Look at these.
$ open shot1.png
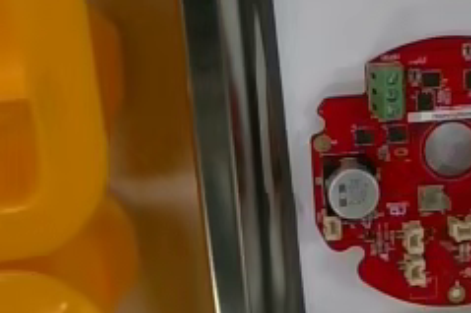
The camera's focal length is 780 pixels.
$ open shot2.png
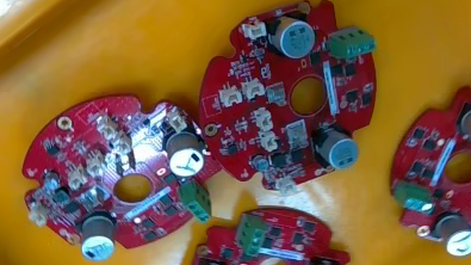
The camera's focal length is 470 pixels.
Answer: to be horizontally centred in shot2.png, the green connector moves left.
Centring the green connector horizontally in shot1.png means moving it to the left.
